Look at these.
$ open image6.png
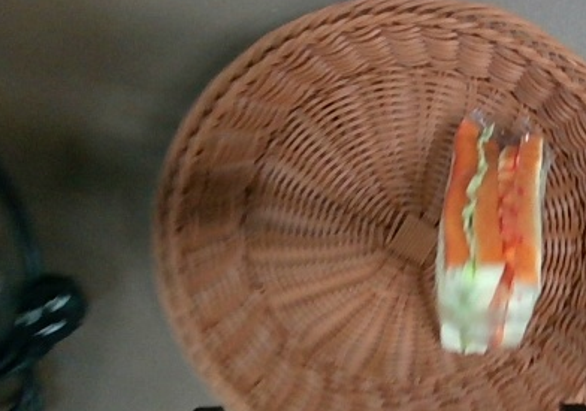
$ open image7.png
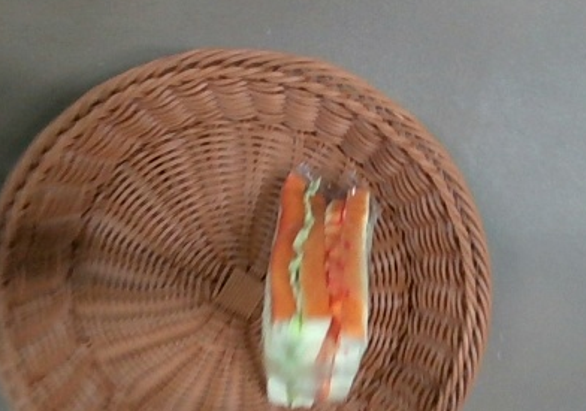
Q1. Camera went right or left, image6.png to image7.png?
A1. right

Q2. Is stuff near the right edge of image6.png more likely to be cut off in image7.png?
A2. no

